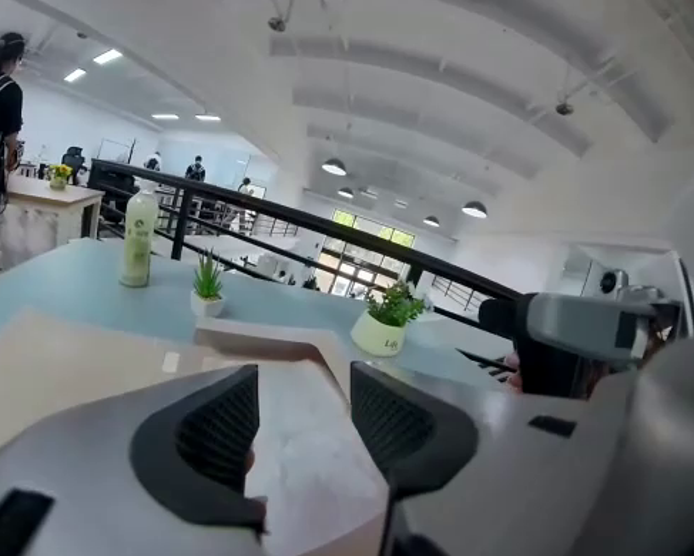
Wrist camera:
1. the depth at the spot at 271,140?
a: 7.92 metres b: 3.97 metres c: 15.78 metres
b
2. the depth at the spot at 235,161?
a: 7.08 metres b: 4.46 metres
b
3. the depth at the spot at 292,378?
a: 0.29 metres b: 0.06 metres c: 0.14 metres d: 0.63 metres
a
4. the depth at the spot at 247,70?
a: 4.83 metres b: 1.08 metres c: 2.29 metres
c
5. the depth at the spot at 277,116?
a: 2.12 metres b: 11.15 metres c: 6.42 metres d: 3.69 metres
d
6. the depth at the spot at 271,177?
a: 5.15 metres b: 10.58 metres c: 2.51 metres d: 1.22 metres
a
7. More than 2 metres between the camera and the spot at 394,79?
a: No b: Yes
b
8. Straight-line distance, the spot at 394,79 to the spot at 247,70?
a: 1.26 metres b: 2.47 metres
b
